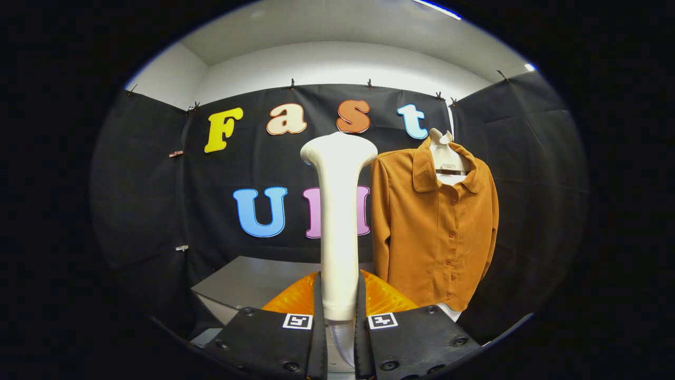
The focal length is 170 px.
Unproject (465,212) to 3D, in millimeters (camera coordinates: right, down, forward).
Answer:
(341, 50, 385)

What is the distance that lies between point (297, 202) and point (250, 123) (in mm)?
593

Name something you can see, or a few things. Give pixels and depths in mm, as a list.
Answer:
- orange shirt (432,232): 389 mm
- white steamer (337,211): 132 mm

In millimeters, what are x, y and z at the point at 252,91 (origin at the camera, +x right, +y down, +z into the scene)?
(-566, -773, 793)

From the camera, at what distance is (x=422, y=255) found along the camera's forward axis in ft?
1.270

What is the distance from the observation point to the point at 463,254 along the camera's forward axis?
1.251 ft

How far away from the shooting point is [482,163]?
1.328 ft

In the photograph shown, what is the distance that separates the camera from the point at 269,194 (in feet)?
2.790

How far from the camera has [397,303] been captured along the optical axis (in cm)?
8.0

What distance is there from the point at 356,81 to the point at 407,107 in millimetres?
396

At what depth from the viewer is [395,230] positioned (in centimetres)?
38.9

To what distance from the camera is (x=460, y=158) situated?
0.400 m

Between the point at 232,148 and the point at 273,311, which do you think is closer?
the point at 273,311

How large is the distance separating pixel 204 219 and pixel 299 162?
0.695m

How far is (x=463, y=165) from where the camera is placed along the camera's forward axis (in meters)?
0.394

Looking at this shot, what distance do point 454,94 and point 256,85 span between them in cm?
155.5

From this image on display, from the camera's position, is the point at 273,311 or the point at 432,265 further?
the point at 432,265

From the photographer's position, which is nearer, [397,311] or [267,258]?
[397,311]
